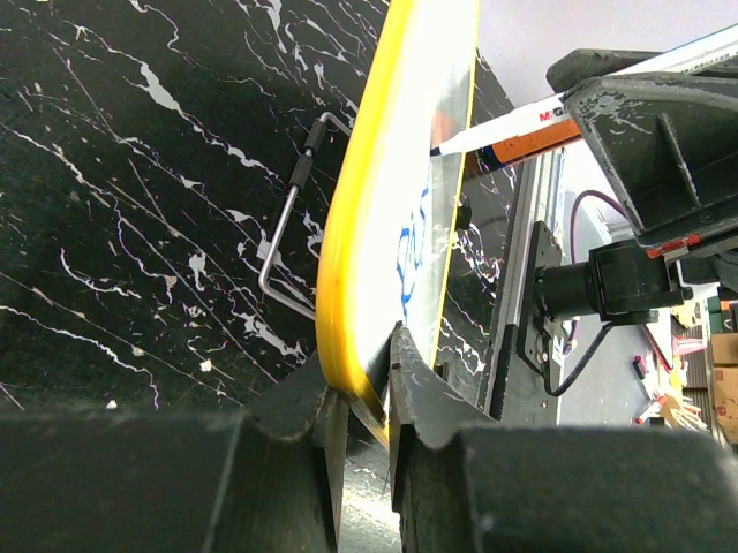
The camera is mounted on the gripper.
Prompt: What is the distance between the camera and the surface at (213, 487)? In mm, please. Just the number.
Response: 36

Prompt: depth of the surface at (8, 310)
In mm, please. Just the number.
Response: 186

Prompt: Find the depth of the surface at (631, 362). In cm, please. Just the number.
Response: 79.6

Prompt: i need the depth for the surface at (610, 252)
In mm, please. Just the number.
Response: 471

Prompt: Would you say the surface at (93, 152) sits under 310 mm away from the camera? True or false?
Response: True.

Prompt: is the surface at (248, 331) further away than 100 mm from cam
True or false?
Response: True.

